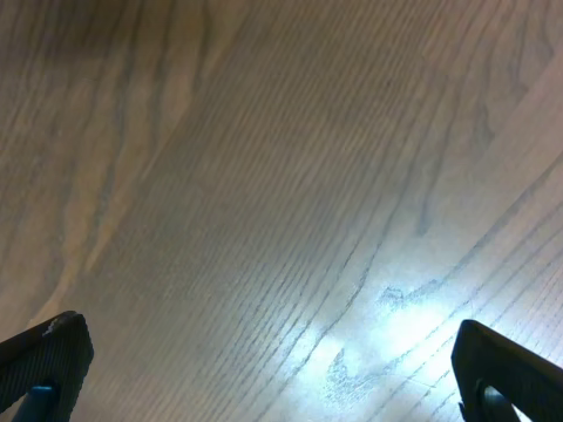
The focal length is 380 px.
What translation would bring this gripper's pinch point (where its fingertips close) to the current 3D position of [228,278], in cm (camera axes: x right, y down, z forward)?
(-3.2, 1.1, 16.3)

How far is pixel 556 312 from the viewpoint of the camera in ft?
0.915

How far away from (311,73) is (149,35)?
0.103 metres

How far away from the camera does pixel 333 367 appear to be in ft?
0.900

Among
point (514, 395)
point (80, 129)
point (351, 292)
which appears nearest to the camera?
point (514, 395)

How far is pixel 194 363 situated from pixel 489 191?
0.773 feet

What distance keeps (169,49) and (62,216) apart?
128mm

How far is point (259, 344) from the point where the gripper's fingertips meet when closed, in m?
0.183

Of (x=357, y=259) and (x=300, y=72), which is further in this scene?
(x=357, y=259)

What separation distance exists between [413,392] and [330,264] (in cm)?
11.8

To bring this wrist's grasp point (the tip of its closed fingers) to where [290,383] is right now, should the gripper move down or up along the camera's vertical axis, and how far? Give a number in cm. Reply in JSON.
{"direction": "down", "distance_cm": 9.0}

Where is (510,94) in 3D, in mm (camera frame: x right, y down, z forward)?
(149, -76, 251)

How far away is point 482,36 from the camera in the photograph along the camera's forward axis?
24.4cm

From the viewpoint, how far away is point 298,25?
0.235m

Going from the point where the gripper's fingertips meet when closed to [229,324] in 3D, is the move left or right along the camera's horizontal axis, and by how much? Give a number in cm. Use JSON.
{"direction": "left", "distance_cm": 3.2}

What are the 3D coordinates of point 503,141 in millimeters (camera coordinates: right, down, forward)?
(147, -46, 256)

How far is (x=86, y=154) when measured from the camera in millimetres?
239

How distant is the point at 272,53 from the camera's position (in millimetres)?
237

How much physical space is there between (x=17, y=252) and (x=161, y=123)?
0.131m

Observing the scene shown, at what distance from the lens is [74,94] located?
0.762 ft

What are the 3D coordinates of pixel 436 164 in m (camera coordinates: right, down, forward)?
(0.102, -0.031, 0.255)

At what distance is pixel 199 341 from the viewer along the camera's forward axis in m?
0.264

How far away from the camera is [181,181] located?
9.66 inches

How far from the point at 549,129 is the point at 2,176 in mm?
359

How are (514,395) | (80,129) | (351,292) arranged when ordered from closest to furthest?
(514,395)
(80,129)
(351,292)

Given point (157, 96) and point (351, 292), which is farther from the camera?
point (351, 292)

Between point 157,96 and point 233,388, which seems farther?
point 233,388
